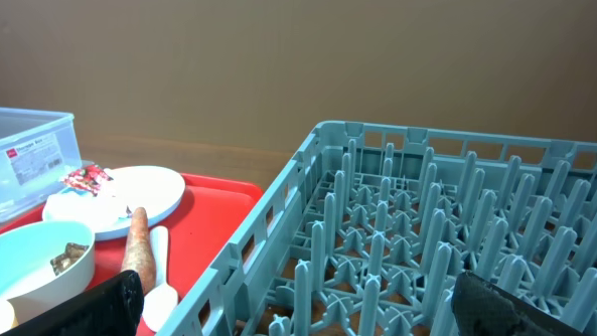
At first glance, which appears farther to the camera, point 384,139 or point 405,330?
point 384,139

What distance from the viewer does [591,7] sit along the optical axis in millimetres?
454

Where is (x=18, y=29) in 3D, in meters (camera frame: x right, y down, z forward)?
(-0.620, -0.307, 0.716)

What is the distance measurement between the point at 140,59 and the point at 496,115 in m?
0.684

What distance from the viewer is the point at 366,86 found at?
1.891ft

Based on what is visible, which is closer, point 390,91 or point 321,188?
point 321,188

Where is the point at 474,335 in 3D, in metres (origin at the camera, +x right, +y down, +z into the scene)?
(0.046, 0.044, 0.085)

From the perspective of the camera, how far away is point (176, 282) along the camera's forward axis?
1.133 ft

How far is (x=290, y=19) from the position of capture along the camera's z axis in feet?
1.848

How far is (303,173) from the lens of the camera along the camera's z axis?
16.68 inches

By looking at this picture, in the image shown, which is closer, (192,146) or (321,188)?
(321,188)

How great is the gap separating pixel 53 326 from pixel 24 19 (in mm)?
911

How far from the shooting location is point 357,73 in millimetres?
572

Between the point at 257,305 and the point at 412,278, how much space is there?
6.26 inches

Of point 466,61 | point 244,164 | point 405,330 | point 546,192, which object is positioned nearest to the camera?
point 405,330

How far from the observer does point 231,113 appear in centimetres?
66.9

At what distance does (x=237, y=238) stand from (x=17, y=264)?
0.910 feet

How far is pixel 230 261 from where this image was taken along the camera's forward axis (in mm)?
254

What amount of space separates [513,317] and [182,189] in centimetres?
46.4

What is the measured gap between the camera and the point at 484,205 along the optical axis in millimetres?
351

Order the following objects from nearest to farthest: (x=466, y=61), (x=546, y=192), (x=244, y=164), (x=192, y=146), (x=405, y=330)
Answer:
(x=405, y=330) < (x=546, y=192) < (x=466, y=61) < (x=244, y=164) < (x=192, y=146)

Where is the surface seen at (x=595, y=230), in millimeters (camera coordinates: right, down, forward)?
(305, 65, 332)

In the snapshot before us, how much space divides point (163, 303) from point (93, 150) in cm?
50.9
